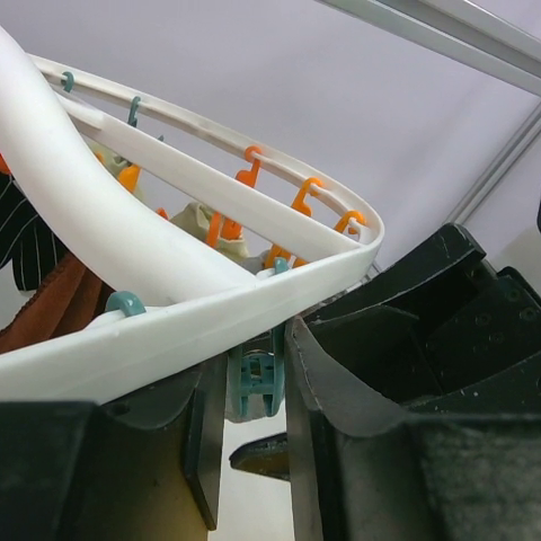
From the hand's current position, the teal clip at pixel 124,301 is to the left.
